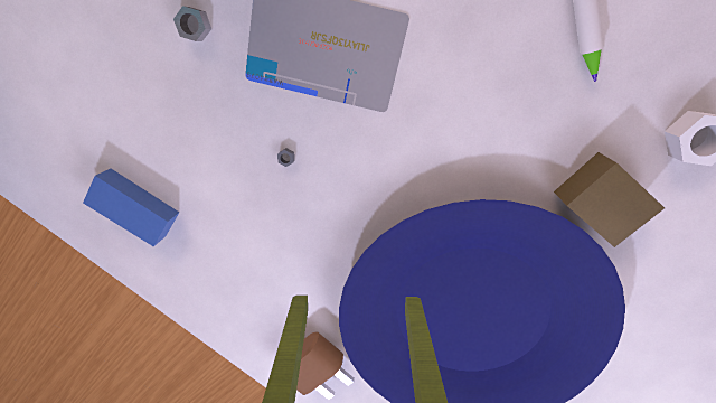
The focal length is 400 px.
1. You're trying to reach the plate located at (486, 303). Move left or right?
Right
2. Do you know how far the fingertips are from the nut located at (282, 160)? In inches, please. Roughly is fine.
5 inches
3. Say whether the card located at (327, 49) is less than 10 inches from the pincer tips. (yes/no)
Yes
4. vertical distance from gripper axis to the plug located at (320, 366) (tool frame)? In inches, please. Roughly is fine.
6 inches down
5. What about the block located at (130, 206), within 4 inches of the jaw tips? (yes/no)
No
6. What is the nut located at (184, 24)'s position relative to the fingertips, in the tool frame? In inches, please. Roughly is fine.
4 inches left, 3 inches up, 5 inches forward
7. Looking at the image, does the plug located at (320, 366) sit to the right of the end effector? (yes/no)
No
